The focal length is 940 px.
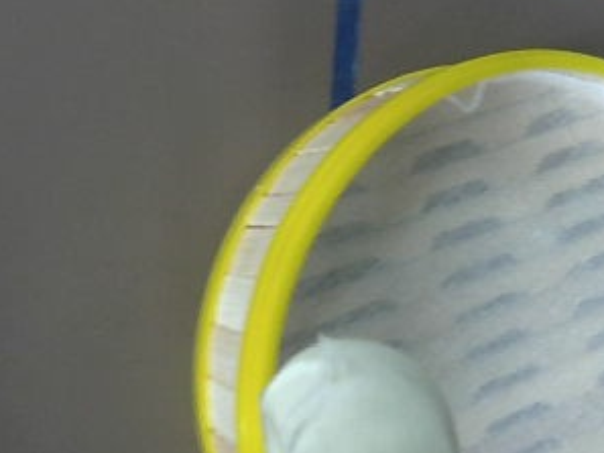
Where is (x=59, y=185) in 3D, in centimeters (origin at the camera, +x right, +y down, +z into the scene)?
(-8.3, -1.4, 32.2)

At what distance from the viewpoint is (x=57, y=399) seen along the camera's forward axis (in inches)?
12.68

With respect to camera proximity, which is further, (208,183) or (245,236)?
(208,183)

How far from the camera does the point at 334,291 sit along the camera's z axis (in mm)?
322

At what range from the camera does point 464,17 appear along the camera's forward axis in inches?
14.59

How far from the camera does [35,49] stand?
31.9 centimetres

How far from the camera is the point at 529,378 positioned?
34.7cm

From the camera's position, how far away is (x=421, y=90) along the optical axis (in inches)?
11.58

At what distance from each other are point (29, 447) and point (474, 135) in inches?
7.36

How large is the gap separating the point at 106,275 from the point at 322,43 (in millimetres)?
117

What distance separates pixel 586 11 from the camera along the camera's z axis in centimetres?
38.9

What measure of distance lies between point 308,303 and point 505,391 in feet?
0.274

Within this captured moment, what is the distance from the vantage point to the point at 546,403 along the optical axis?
34.8cm

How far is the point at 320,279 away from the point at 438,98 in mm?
72

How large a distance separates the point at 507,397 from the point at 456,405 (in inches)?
0.78

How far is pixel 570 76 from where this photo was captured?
320 mm

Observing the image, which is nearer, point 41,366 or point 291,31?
point 41,366

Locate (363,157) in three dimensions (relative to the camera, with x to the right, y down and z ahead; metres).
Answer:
(0.018, -0.021, 0.279)

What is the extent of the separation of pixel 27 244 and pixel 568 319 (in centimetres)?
19.6

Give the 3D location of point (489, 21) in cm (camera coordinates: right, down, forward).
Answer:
(7.5, -8.2, 37.4)
